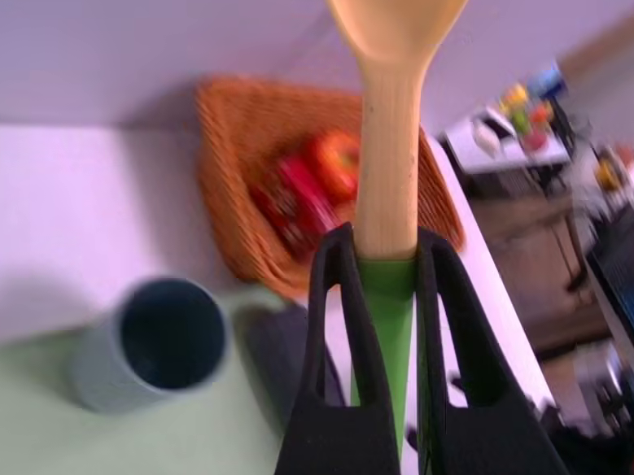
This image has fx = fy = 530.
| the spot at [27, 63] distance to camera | 35.4 cm |
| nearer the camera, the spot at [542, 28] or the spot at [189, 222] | the spot at [189, 222] |
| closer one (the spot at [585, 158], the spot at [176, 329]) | the spot at [176, 329] |
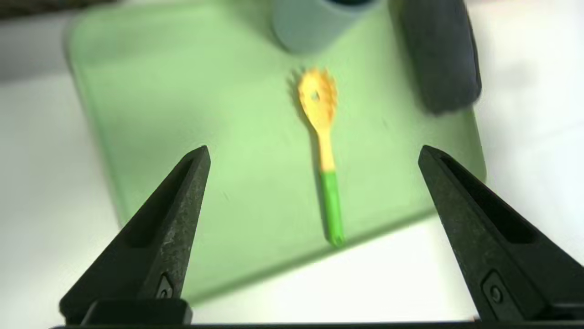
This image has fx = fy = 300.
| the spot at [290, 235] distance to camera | 29.5 cm |
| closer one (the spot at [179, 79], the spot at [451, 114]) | the spot at [179, 79] |
